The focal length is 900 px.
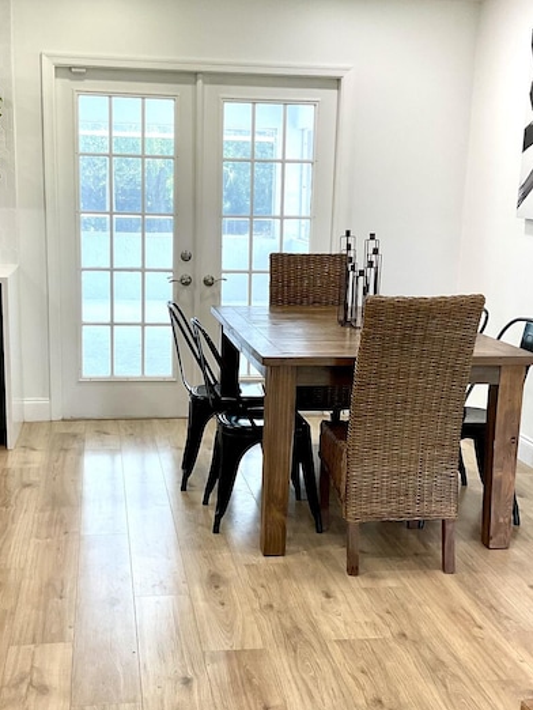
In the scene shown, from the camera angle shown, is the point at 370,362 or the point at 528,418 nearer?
the point at 370,362

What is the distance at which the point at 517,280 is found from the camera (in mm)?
4900

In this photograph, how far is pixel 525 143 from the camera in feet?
15.4

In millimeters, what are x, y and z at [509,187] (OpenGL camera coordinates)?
(1319, 909, -5015)

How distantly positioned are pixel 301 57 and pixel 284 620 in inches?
137

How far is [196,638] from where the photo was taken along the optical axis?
2724 millimetres

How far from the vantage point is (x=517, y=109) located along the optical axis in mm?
4916

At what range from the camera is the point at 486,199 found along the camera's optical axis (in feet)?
17.4

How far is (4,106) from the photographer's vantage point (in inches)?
197

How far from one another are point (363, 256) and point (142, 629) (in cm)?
317

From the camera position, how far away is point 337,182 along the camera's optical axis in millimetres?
5414

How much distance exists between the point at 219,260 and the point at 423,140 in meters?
1.41

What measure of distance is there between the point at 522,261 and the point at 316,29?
1772 mm

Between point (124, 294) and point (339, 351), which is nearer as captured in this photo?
point (339, 351)

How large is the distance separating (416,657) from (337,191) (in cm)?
334

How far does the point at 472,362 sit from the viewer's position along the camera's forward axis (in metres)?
3.29

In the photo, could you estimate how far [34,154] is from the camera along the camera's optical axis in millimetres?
5081

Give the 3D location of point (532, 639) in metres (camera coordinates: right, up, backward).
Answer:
(0.82, -0.88, -2.77)

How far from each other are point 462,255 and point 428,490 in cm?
267

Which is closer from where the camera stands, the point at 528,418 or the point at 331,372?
the point at 331,372

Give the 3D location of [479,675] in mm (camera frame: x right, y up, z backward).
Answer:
(609, -916, -2555)
